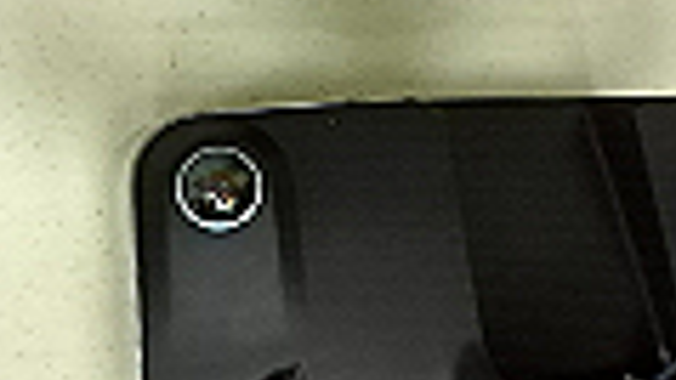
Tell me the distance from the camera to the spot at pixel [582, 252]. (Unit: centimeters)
44.5 centimeters.

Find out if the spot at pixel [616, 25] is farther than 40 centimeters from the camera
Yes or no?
Yes.

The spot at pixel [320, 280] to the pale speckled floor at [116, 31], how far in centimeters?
The distance is about 42.4 centimeters.

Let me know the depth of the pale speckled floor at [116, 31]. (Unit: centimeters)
Looks like 60.6 centimeters.

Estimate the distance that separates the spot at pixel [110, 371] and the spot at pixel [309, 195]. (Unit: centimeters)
I get 36.6 centimeters.

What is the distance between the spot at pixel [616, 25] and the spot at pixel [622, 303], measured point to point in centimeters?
56.5 centimeters

